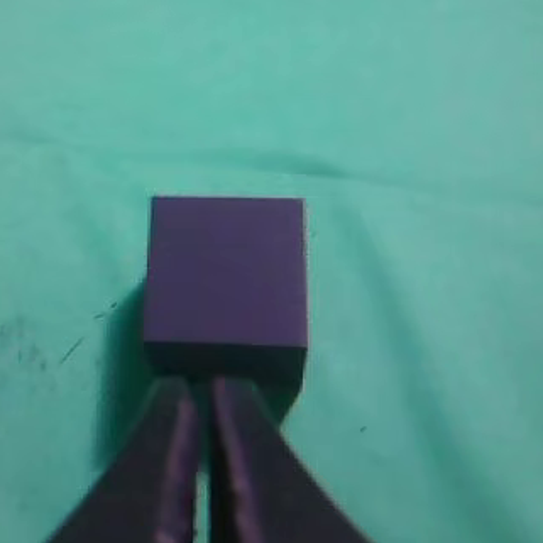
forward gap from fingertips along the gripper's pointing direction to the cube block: 5.6 in.
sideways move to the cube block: Right by 0.5 in.
